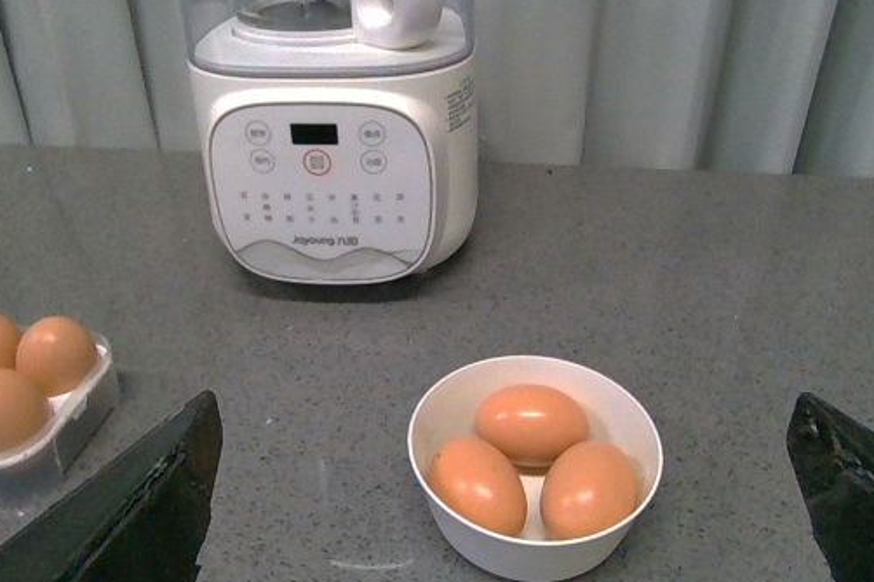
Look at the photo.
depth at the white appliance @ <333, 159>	0.441m
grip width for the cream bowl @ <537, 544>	0.116m
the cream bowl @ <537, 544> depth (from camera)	0.285m
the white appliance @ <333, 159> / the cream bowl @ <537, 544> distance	0.261m
